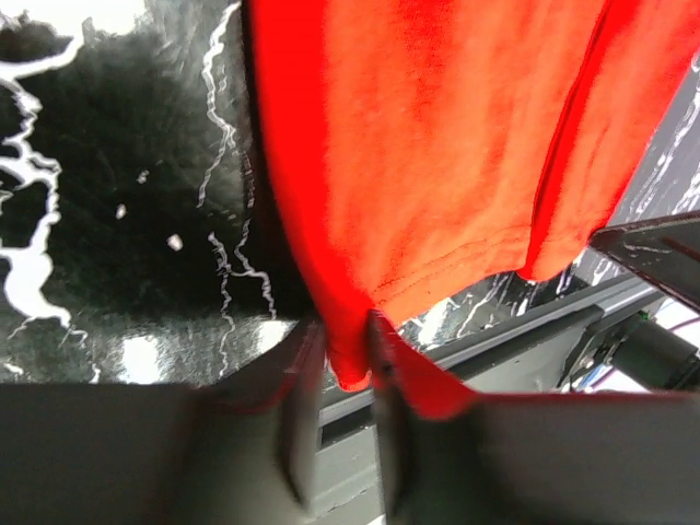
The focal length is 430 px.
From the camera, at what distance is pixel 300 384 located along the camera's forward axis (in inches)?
3.34

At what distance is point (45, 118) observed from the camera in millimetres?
78

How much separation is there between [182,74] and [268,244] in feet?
0.166

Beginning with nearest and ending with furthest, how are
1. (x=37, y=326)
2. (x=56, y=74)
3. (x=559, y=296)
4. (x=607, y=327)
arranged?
(x=56, y=74)
(x=37, y=326)
(x=559, y=296)
(x=607, y=327)

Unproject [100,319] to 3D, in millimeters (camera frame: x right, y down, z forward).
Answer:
(-63, 13, 105)

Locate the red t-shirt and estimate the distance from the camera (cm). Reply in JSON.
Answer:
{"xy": [438, 141], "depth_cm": 14.0}

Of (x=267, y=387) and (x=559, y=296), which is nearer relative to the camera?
(x=267, y=387)

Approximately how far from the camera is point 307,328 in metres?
0.122

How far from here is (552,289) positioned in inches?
11.15

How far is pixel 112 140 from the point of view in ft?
0.283

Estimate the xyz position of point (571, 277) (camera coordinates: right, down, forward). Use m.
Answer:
(0.151, 0.007, 0.292)

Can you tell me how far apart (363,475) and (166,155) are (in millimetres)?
221

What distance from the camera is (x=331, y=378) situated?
18.4 cm

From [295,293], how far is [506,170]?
0.098 metres

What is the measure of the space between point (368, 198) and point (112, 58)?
0.245 feet

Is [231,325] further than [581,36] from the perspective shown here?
No

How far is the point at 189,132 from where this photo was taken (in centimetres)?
9.5

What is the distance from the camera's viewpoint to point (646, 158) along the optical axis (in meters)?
0.261
